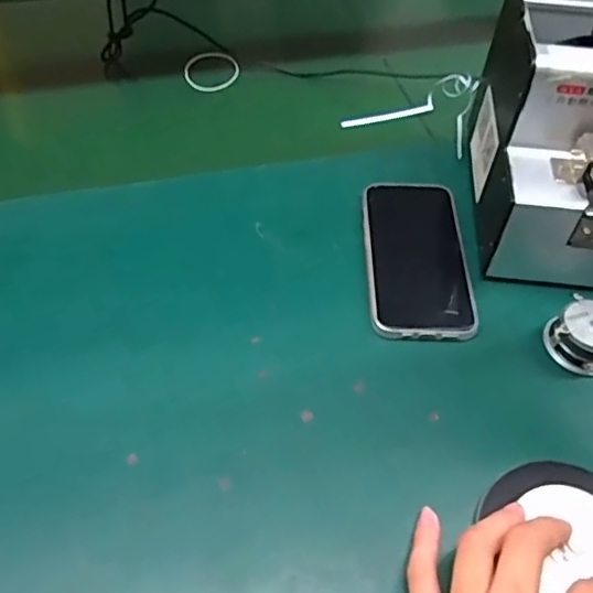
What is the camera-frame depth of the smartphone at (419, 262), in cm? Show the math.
Edges: (413, 183), (425, 339)
True span parallel to the image plane ≈ 11.8 cm
Span in pixels = √((425 − 413)² + (339 − 183)²) = 156 px
Focal length ≈ 630 px
Depth = focal length × true span ÷ span in pixels = 630 × 11.8 ÷ 156 = 47.7 cm
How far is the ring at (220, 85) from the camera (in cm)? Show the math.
Edges: (183, 72), (240, 72)
True span parallel to the image plane ≈ 6.0 cm
Span in pixels = 240 − 183 = 57 px
Depth = focal length × true span ÷ span in pixels = 630 × 6.0 ÷ 57 = 66.3 cm
